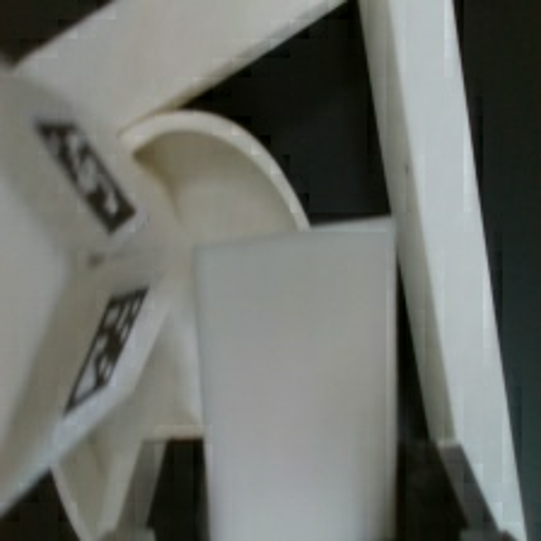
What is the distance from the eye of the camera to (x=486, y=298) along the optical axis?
5.35 inches

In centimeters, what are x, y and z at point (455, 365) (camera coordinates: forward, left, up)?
(13.9, -6.5, -2.0)

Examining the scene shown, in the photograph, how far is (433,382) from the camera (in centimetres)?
15.3

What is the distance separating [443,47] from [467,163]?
23mm

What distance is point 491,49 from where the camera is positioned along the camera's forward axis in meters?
0.156

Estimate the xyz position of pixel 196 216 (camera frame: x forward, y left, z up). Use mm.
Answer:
(150, 31, 11)

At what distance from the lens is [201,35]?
4.73 inches

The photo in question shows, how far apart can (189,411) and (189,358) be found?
0.013 metres

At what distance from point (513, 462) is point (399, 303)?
5.3 cm

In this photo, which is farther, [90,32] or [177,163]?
[177,163]

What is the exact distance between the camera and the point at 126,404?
0.160m

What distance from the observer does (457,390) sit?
0.459 feet

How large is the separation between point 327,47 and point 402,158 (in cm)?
3.9

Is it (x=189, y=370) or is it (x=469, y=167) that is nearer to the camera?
(x=469, y=167)

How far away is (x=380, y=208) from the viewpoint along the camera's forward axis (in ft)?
0.525

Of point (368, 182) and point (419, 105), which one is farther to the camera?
point (368, 182)

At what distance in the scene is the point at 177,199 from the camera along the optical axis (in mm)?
149
